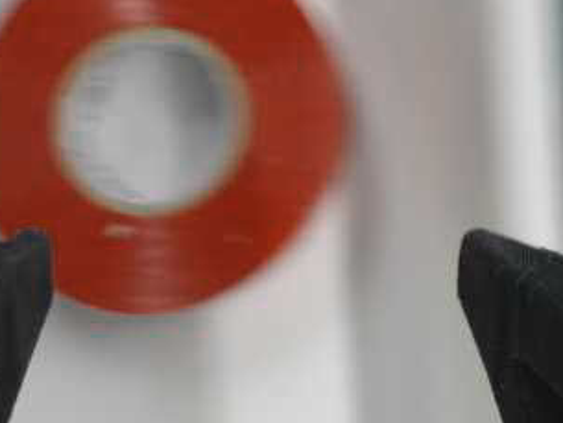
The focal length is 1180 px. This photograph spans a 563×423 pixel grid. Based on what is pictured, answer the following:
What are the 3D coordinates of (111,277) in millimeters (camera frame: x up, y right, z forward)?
(-13, -33, 224)

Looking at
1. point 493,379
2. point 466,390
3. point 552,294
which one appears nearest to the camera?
point 552,294

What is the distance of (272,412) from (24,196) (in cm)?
6.6

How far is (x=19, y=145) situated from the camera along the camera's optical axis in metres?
0.229

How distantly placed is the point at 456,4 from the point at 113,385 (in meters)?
0.103

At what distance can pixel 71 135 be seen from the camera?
0.756 ft

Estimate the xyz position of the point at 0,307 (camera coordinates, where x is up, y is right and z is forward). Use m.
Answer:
(-0.012, -0.034, 0.142)

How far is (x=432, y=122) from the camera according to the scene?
0.734 ft

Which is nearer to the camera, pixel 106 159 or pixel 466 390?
pixel 466 390

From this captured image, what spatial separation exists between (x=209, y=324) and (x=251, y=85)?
0.166 ft

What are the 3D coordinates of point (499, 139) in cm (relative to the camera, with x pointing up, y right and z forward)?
(1.2, 3.5, 19.2)

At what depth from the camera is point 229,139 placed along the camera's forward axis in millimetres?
240

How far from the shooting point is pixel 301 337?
0.237 m

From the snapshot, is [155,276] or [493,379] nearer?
[493,379]

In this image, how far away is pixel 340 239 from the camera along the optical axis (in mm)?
236

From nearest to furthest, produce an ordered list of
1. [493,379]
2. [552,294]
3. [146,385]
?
[552,294] < [493,379] < [146,385]

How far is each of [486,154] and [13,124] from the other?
93 mm

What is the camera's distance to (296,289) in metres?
0.237

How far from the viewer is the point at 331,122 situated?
219mm

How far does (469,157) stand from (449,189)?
0.51 inches

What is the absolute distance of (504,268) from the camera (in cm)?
14.5

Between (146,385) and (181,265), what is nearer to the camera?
(181,265)

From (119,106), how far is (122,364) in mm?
54
